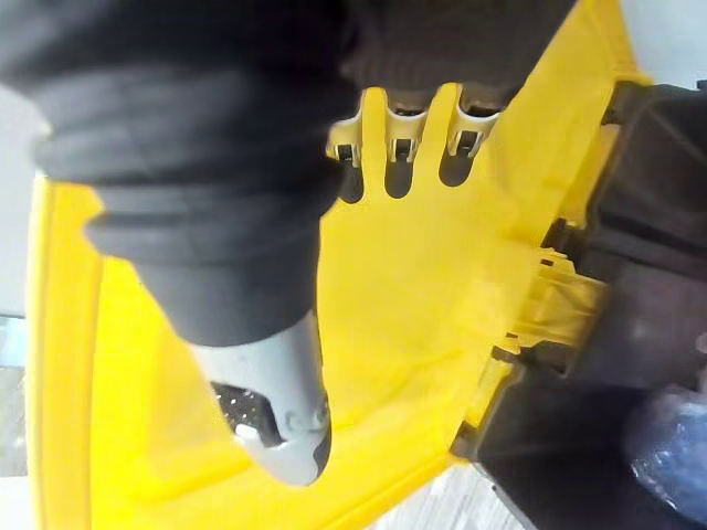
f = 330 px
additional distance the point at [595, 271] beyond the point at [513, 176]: 5.0 centimeters
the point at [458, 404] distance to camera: 33.2 centimeters
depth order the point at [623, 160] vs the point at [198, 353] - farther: the point at [623, 160]
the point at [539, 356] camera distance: 32.8 centimeters
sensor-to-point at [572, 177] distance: 28.7 centimeters
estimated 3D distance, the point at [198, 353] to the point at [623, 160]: 35.4 centimeters
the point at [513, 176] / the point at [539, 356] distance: 18.2 centimeters
